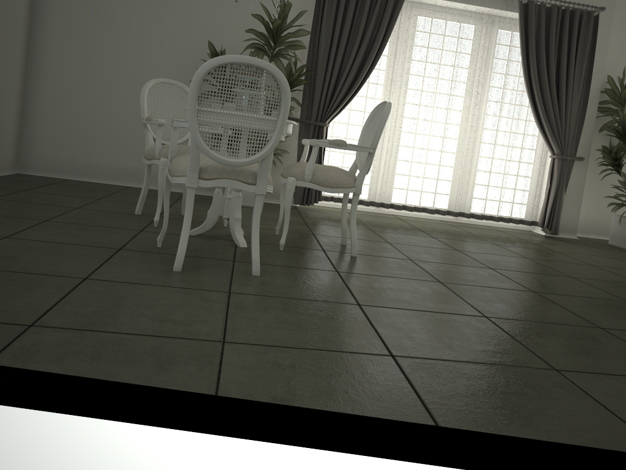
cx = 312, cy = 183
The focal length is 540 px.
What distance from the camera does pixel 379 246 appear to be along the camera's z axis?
4110 mm

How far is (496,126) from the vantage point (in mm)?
6169

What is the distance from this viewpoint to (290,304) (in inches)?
91.6

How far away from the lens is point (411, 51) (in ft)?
19.7

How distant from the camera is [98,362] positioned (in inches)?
60.4

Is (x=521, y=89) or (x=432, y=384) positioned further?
(x=521, y=89)

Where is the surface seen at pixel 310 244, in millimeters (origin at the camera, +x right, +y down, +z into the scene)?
(-15, 427, 3808)

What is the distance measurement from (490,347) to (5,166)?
511 cm

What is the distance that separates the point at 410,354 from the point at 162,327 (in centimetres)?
88

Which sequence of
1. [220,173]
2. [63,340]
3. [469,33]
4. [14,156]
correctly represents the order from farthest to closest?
[469,33]
[14,156]
[220,173]
[63,340]

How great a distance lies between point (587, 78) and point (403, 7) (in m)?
2.28

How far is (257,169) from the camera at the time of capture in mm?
2723

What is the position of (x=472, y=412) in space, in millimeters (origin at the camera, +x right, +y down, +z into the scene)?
(452, 647, 1533)

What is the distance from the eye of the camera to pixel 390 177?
6.08 metres

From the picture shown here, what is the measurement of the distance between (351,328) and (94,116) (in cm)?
458

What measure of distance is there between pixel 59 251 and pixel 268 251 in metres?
1.19

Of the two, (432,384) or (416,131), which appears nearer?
(432,384)

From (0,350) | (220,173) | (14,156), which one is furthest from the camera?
(14,156)

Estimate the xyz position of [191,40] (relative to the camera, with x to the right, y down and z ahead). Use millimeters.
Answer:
(-1309, -1542, 5794)

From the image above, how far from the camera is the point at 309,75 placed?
19.0 feet

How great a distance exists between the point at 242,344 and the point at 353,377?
39 centimetres

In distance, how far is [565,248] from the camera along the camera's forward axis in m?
5.42
